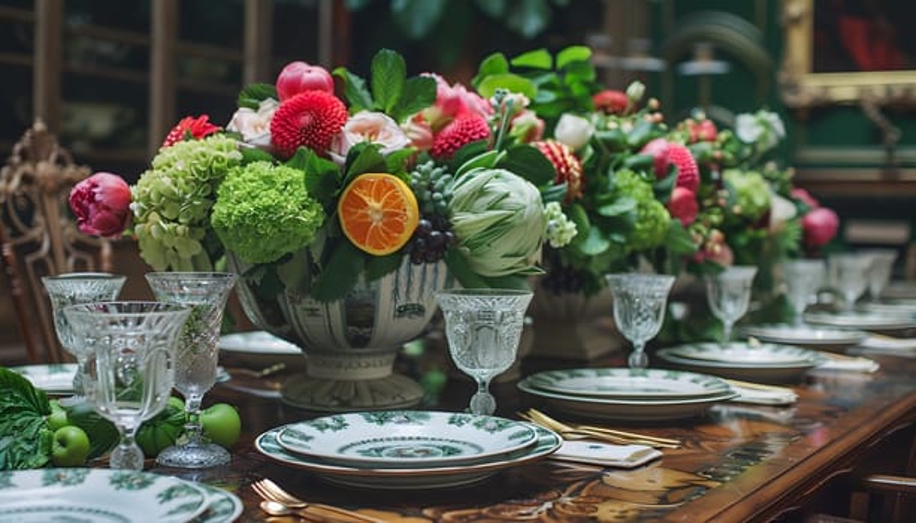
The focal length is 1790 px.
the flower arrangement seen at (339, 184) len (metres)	0.48
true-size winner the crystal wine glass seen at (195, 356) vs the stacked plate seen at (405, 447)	stacked plate
